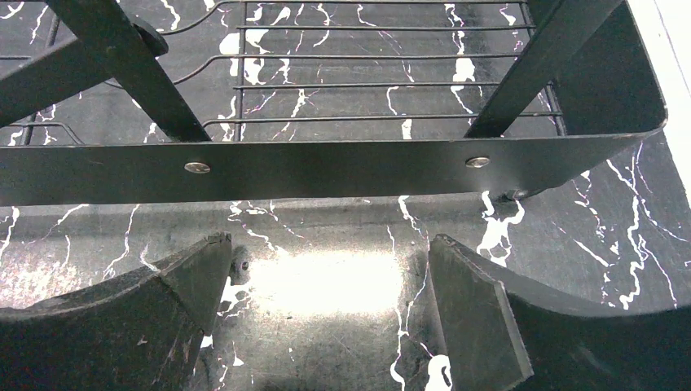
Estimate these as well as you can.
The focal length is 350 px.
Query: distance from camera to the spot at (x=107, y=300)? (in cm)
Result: about 7.7 centimetres
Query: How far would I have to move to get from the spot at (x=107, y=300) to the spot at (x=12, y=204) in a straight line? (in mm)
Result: about 111 millimetres
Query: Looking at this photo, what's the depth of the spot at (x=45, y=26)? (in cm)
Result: about 19.8 centimetres
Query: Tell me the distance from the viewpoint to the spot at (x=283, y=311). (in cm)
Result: about 15.5 centimetres
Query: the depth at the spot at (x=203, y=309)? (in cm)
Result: about 12.1 centimetres
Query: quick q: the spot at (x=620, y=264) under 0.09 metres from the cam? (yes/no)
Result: no
